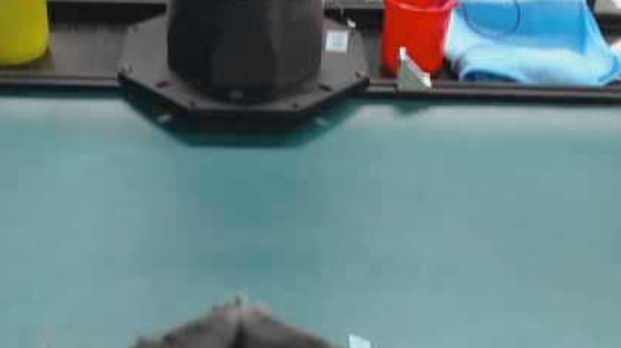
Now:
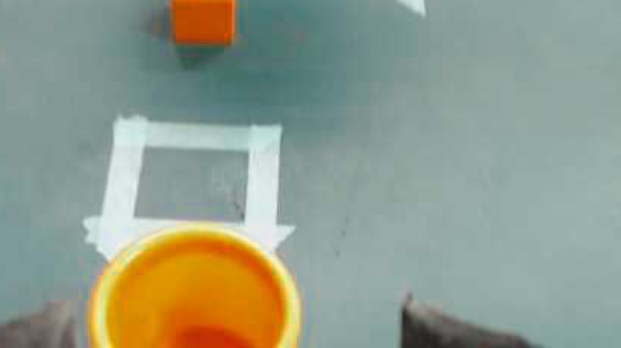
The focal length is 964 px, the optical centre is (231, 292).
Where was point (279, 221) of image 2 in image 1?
out of view
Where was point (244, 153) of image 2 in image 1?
out of view
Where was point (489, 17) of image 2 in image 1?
out of view
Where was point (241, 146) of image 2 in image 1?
out of view
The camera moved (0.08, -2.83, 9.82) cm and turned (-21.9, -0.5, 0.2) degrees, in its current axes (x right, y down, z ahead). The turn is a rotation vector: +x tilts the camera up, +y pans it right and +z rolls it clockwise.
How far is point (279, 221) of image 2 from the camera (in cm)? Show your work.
Match in image 1: out of view, so can't triangulate
Depth ≈ 35.5 cm
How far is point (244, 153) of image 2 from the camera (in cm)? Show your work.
Match in image 1: out of view, so can't triangulate
Depth ≈ 37.2 cm
